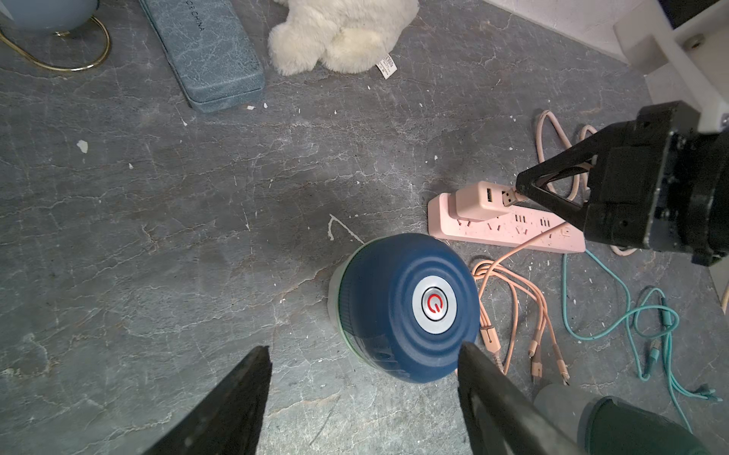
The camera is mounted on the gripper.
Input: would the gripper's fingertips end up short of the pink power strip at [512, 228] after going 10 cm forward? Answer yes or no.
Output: yes
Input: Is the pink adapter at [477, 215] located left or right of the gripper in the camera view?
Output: right
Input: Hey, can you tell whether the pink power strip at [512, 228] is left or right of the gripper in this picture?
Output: right
